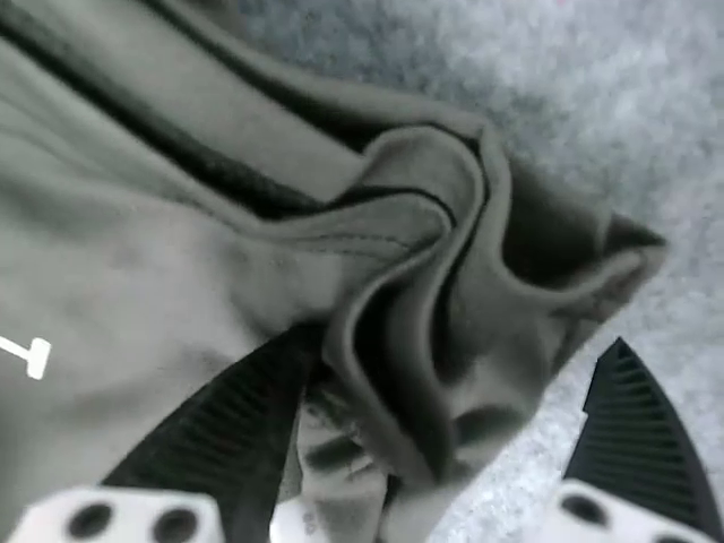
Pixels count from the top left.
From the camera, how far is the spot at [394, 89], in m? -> I'd say 0.09 m.
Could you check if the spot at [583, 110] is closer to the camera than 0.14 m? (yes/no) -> yes
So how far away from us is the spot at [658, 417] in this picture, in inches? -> About 4 in from the camera.
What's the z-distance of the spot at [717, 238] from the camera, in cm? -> I'd estimate 11 cm.
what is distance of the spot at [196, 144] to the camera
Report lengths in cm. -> The spot at [196, 144] sits about 10 cm away.
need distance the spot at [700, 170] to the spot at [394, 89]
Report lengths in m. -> Straight line: 0.06 m.
